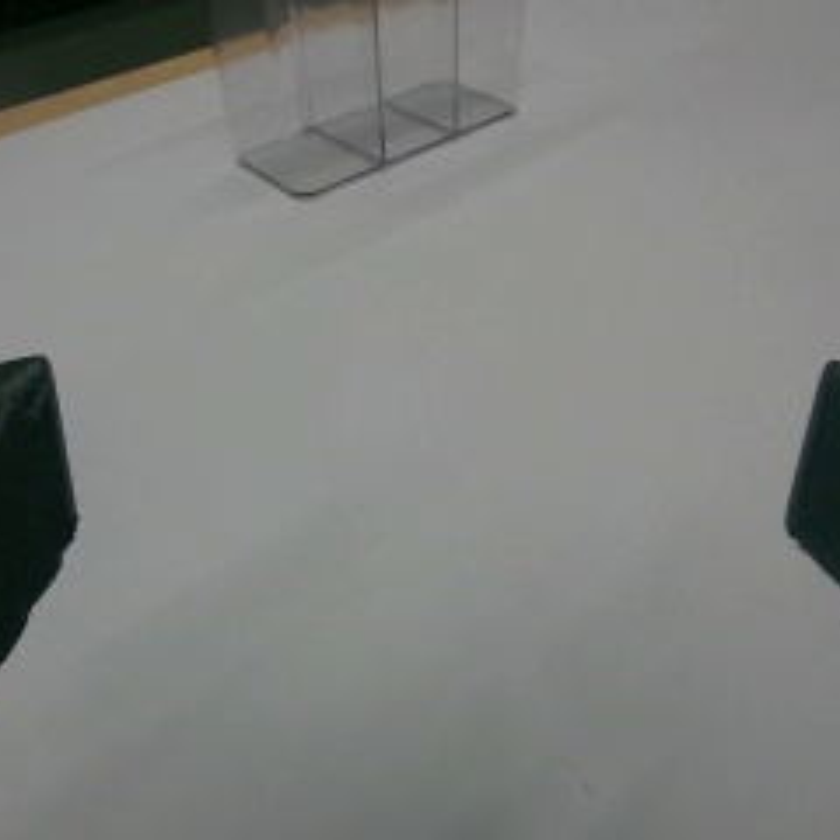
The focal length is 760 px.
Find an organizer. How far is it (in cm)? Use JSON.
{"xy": [358, 78], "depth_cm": 30.0}
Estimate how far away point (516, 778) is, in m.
0.14
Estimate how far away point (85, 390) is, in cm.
23.3
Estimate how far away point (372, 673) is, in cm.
15.9
